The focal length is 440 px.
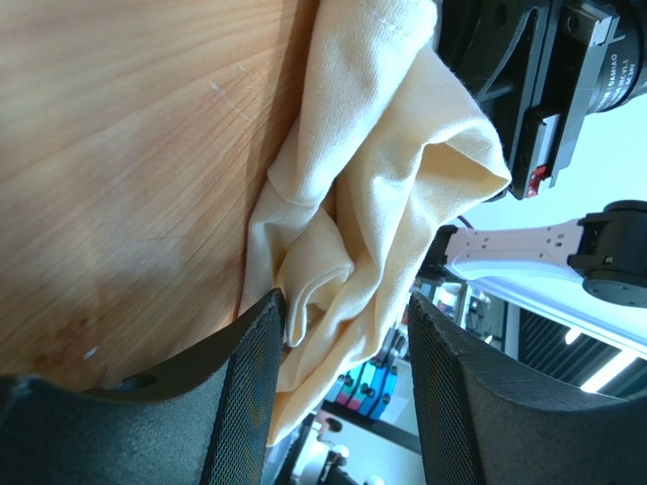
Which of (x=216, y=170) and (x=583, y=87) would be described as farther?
(x=583, y=87)

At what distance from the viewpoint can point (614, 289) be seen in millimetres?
416

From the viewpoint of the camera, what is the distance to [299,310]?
140 mm

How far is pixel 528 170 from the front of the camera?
20.4 centimetres

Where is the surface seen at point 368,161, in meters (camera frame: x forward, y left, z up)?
(0.116, -0.012, 0.022)

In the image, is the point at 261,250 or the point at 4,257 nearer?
the point at 4,257

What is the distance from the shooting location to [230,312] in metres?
0.150

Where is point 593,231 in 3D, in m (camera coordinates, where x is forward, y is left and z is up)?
(0.450, -0.288, 0.012)

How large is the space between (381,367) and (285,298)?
4.327 metres

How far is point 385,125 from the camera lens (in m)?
0.112

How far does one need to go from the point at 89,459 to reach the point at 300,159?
8.3 cm

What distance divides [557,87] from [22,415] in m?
0.212

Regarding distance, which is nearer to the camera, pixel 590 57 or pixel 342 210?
pixel 342 210

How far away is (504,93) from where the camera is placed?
188 millimetres

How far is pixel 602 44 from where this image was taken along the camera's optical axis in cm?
16.3

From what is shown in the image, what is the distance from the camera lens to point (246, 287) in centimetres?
14.8

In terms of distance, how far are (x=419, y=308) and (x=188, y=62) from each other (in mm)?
92

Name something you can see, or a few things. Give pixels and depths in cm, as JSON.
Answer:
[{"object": "cream shirt", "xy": [385, 161], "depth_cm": 11.5}]
